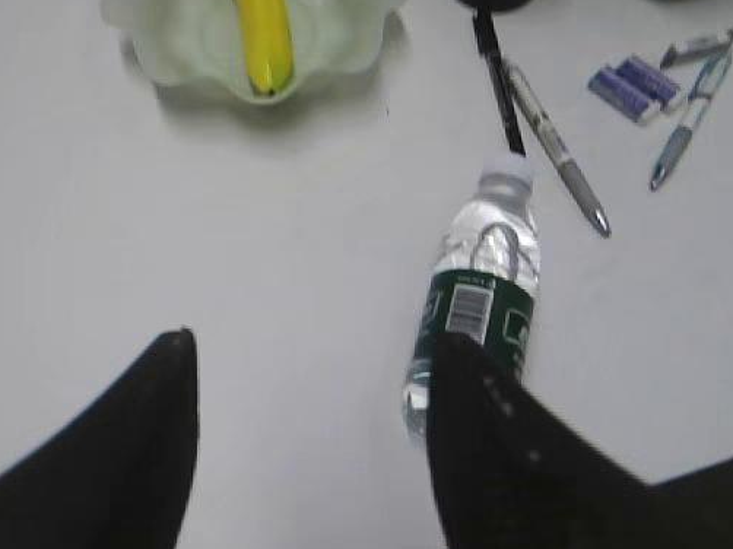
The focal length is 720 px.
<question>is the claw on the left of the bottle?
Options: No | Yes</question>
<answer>Yes</answer>
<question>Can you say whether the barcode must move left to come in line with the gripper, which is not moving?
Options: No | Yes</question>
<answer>Yes</answer>
